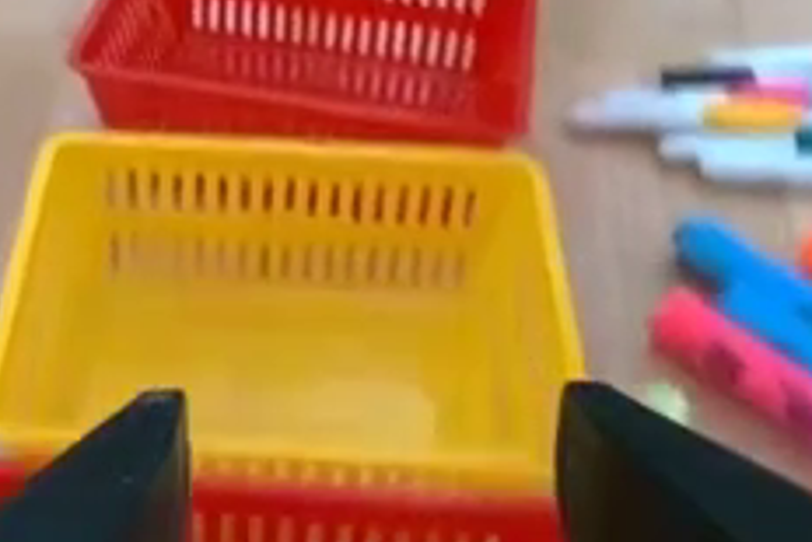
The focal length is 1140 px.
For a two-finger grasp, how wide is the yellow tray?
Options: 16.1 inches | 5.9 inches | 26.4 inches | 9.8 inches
5.9 inches
